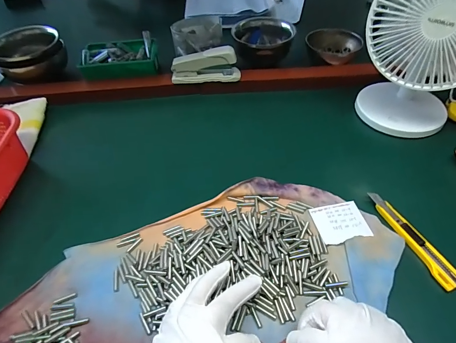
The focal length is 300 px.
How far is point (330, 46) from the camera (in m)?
0.581
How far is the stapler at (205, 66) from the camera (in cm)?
53.7
